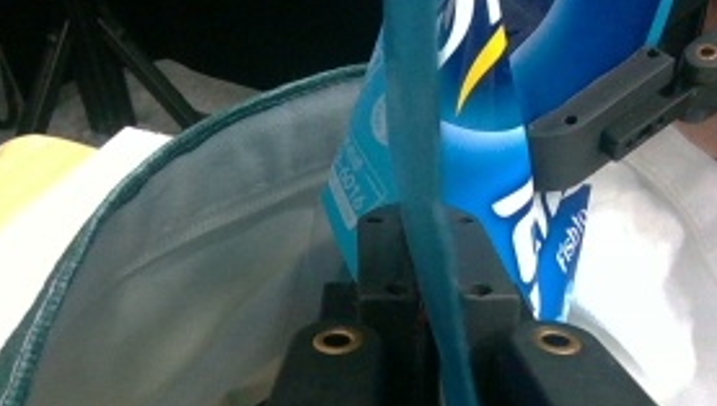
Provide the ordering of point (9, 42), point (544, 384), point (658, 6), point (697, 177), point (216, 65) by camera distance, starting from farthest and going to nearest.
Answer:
point (216, 65)
point (9, 42)
point (697, 177)
point (658, 6)
point (544, 384)

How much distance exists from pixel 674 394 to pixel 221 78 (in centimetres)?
129.1

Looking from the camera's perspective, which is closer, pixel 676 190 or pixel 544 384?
pixel 544 384

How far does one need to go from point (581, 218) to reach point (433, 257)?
0.10 metres

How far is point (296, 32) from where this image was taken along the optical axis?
1.20 m

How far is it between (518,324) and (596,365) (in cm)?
1.1

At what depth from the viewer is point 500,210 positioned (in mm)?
129

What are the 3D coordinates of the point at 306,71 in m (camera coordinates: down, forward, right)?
(-0.288, 1.255, -0.113)

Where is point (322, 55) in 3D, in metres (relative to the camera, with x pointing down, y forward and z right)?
(-0.311, 1.213, -0.077)

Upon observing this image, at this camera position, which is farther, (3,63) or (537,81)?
(3,63)

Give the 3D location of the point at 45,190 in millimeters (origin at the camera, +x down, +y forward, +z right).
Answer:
(-8, 364, -202)

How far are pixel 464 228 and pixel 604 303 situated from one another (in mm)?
153

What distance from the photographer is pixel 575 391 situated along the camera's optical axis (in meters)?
0.06

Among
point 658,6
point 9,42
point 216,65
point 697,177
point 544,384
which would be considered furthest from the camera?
point 216,65

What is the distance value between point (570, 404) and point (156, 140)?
1.170 ft

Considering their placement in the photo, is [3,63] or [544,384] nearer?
[544,384]

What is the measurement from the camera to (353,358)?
0.07 m

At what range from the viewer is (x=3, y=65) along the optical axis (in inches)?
47.67

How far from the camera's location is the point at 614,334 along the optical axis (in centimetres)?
21.6

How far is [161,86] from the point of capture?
1285mm

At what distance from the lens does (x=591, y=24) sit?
142 mm

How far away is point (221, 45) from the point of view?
128.7cm

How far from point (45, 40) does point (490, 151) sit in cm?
133.1
